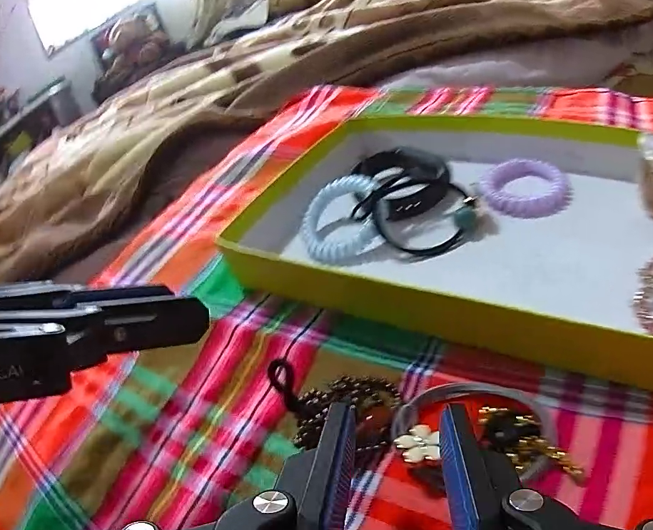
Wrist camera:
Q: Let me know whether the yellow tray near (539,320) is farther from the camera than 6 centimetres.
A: Yes
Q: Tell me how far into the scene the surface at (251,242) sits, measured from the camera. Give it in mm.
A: About 253 millimetres
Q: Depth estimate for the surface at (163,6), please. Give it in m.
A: About 2.047 metres
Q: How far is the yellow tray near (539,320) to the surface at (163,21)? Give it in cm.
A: About 259.7 centimetres
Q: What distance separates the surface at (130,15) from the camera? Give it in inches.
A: About 78.5 inches
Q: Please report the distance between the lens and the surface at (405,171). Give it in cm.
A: About 27.6 centimetres
